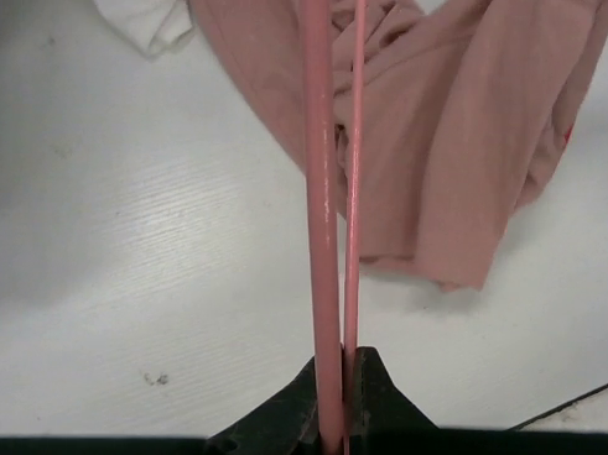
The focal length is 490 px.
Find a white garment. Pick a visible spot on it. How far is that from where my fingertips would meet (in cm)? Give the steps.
Where the fingertips would meet: at (346, 354), depth ≈ 14.9 cm
White garment: at (152, 20), depth ≈ 36.8 cm
Forward = object depth - fingertip depth = 36.8 - 14.9 = 21.9 cm
Right of the fingertips ≈ -15.7 cm
Down from the fingertips ≈ -23.2 cm
Straight-line distance = sqrt(forward^2 + right^2 + down^2) = sqrt(21.9^2 + (-15.7)^2 + (-23.2)^2) = 35.6 cm
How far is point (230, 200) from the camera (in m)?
0.382
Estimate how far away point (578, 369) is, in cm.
43.0
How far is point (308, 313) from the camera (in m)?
0.386
